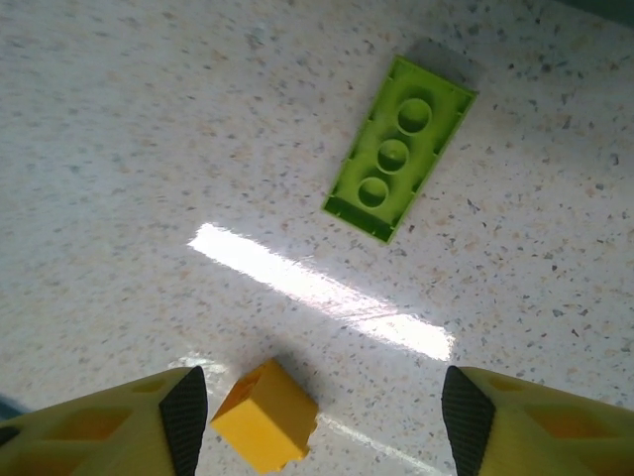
1. Which way should the wrist shift in the image, right or left, to go from hovering above the flat green lego at column 398, row 149 to hovering above the loose orange-yellow lego at column 265, row 417?
left
2. If the robot finishes with the flat green lego at column 398, row 149 and moves on to the loose orange-yellow lego at column 265, row 417, is its sideways motion in the image to the right or left?
left
3. Viewed upside down, would the loose orange-yellow lego at column 265, row 417 look higher in the photo than the flat green lego at column 398, row 149?
yes
